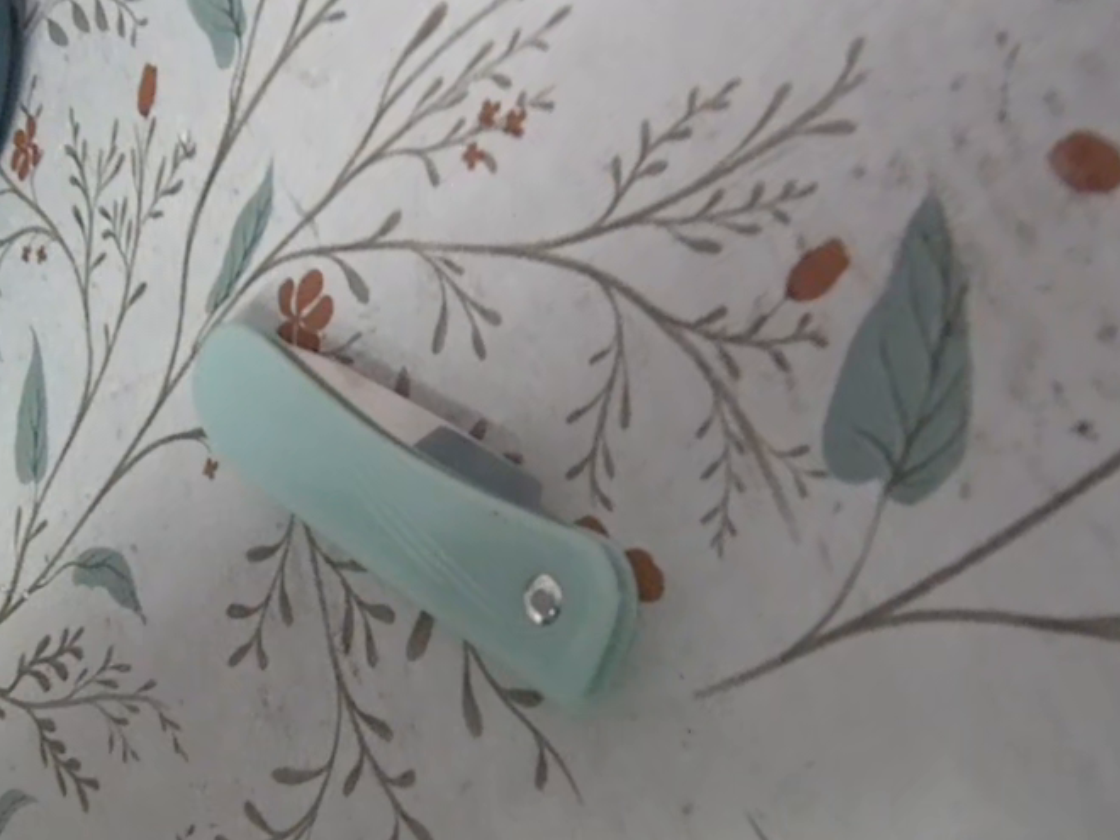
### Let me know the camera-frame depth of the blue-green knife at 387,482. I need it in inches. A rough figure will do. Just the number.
7

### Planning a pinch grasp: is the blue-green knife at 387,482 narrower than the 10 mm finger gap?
no

